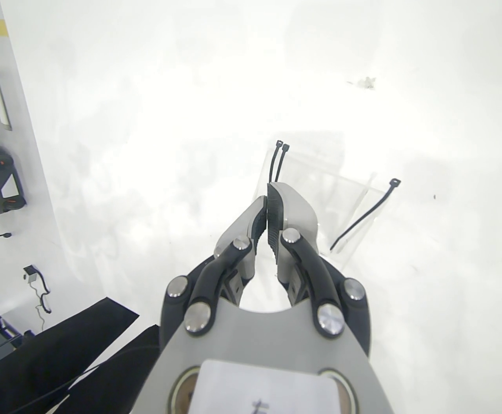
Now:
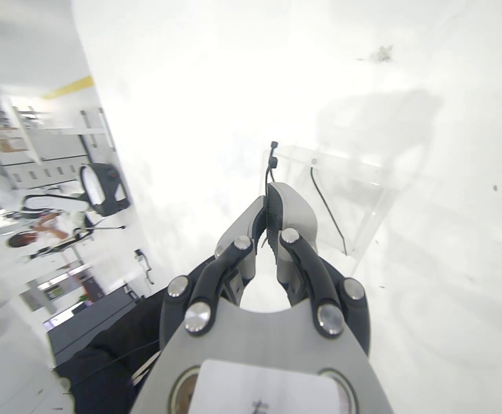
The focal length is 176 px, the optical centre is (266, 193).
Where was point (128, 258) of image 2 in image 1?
[10, 279]
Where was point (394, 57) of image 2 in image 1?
[376, 87]
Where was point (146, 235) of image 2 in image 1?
[62, 241]
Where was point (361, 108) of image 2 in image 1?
[346, 122]
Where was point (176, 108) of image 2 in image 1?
[144, 87]
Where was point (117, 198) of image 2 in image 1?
[5, 194]
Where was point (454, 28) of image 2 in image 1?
[418, 75]
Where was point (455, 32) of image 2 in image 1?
[418, 78]
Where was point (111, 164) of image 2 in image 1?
[2, 148]
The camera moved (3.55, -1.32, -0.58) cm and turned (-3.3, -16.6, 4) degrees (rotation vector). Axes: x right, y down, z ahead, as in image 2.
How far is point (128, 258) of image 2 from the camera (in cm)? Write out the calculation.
Same point in image 1: (10, 279)
Lens distortion: too large to triangulate
Depth by eye ≈ 342.7 cm
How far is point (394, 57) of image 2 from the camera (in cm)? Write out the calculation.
Same point in image 1: (376, 87)
Lens distortion: small
With the camera's turn undone = (376, 87) rotated by (3.3, 16.6, -4) degrees = (462, 27)
Parallax in x = 462 - 394 = 68 px
Pixels from centre = 462 - 266 = 196 px
Depth = (focal length × move right - pixels from centre × move ahead) / parallax = (176 × 3.55 - 196 × (-0.58)) / 68 = (624.8 - (-113.68)) / 68 = 738.48 / 68 = 10.9 cm
